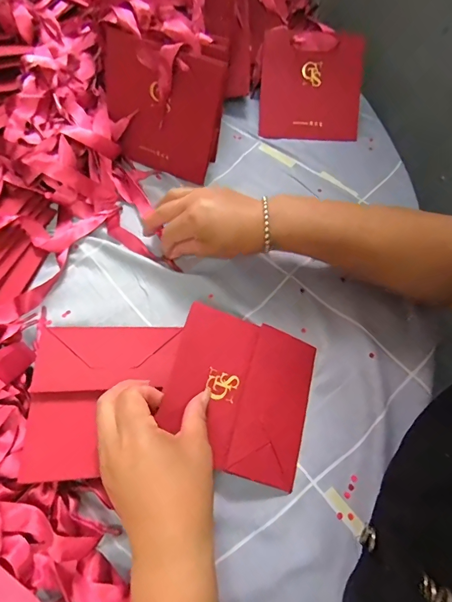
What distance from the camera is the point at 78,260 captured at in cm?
42.4

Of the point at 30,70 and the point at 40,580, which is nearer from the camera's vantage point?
the point at 40,580

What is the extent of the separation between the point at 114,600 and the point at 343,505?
0.656 feet

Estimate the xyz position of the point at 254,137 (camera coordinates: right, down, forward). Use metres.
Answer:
(0.040, -0.233, 0.525)

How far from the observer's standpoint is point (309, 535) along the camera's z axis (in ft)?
1.029

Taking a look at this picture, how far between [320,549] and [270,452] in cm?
8.6

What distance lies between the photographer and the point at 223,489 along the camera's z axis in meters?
0.327

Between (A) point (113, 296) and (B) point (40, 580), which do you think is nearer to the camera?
(B) point (40, 580)

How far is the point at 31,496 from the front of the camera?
11.77 inches

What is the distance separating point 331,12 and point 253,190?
0.332 meters

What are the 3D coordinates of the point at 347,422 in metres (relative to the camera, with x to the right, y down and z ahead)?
(0.117, 0.117, 0.356)

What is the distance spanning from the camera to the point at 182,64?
0.398 metres

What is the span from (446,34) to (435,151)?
0.168m

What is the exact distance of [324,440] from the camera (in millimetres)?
352

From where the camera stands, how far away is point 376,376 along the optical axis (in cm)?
36.8

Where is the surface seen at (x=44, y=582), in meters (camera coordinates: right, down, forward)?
(-0.141, 0.219, 0.286)

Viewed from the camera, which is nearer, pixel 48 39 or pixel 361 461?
pixel 361 461

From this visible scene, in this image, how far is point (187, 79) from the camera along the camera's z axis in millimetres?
407

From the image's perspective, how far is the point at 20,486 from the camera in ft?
0.971

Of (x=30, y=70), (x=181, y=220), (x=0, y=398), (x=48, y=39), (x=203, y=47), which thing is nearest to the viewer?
(x=0, y=398)

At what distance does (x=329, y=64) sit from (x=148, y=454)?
1.771 feet

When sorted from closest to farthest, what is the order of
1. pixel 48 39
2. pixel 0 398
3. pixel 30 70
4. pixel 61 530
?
pixel 61 530 < pixel 0 398 < pixel 30 70 < pixel 48 39

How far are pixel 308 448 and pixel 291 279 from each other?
0.584 feet
